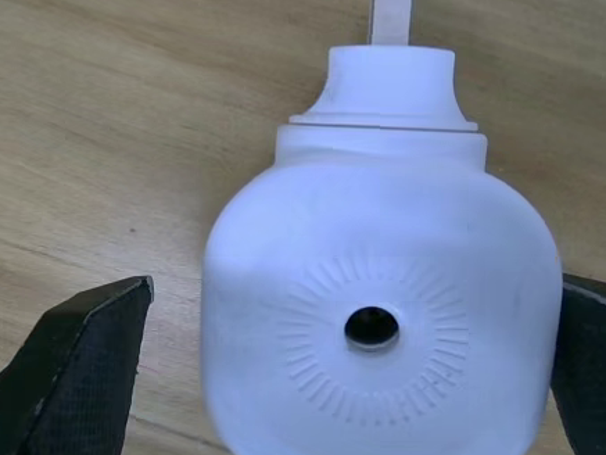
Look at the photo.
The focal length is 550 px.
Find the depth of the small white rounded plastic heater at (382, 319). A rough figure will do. 9 centimeters
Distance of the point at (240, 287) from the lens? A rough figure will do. 8 centimeters
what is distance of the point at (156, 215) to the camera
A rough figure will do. 12 centimeters
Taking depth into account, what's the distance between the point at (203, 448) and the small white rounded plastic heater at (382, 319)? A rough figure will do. 7 centimeters
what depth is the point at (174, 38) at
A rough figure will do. 11 centimeters
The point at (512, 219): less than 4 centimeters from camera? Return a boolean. false
